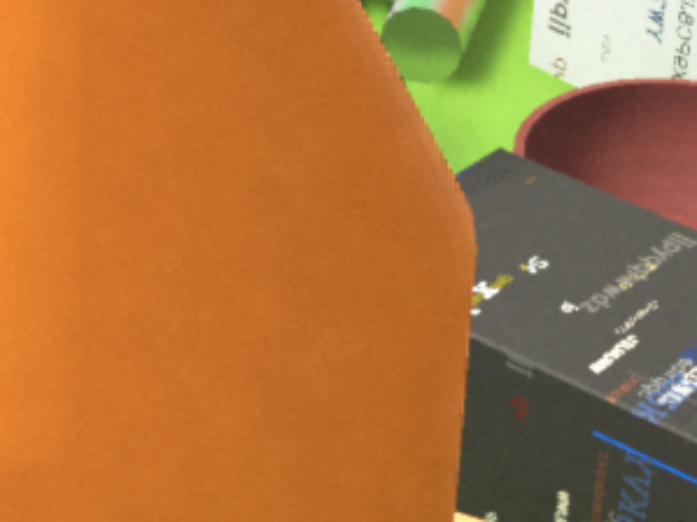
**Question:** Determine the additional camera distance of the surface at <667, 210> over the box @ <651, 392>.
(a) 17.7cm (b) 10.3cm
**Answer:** (a)

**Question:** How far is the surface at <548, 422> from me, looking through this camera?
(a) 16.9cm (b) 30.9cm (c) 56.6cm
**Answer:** (c)

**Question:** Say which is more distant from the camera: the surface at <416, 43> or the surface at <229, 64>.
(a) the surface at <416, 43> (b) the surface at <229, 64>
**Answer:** (a)

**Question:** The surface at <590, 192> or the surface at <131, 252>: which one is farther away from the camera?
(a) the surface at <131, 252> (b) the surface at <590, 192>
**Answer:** (b)

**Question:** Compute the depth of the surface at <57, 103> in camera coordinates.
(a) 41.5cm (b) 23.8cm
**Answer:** (b)

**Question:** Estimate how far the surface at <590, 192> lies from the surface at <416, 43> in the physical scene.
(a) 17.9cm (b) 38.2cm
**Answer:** (a)

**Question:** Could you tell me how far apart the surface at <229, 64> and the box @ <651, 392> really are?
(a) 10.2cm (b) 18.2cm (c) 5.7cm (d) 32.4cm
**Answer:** (d)

